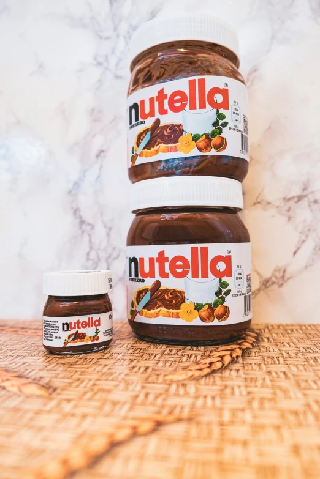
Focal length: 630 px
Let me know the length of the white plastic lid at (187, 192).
~7 centimetres
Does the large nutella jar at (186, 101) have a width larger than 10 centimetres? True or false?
false
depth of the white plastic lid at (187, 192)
~43 centimetres
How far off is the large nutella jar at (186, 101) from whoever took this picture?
~43 centimetres
